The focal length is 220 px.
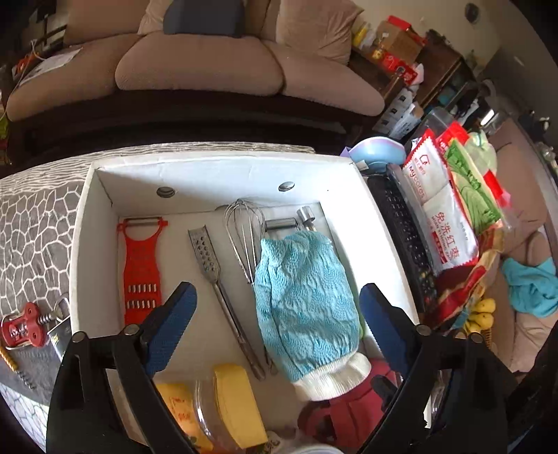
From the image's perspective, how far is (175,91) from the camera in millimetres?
572

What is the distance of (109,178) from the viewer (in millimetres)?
164

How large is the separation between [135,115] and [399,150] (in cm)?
81.8

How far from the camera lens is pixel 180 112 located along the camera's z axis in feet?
2.151

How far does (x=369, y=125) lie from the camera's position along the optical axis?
1092mm

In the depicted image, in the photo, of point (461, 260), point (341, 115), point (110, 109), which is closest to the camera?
point (461, 260)

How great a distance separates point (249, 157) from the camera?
0.209m

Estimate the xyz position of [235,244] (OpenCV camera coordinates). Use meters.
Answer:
(-0.053, 0.024, 0.264)

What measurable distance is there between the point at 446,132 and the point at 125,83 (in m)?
0.909

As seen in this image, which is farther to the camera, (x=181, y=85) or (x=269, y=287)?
(x=181, y=85)

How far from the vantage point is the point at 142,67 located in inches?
18.05

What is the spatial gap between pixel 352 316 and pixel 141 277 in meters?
0.252

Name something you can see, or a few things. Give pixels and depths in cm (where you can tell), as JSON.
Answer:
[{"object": "whisk", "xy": [242, 227], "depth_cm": 27.6}, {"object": "metal grater", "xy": [206, 251], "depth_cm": 24.7}, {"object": "blue knitted glove", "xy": [303, 297], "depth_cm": 23.2}, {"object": "red slicer", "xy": [141, 265], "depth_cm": 21.0}, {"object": "red corkscrew", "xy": [24, 328]}, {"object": "beige sofa", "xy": [198, 66], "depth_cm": 54.2}]

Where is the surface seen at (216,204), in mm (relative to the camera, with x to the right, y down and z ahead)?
(-77, -25, 262)

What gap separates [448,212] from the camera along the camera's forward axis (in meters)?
0.230

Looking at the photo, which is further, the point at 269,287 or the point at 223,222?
the point at 223,222

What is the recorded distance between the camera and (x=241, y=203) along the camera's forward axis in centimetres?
27.1

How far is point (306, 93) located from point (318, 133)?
32.5 cm
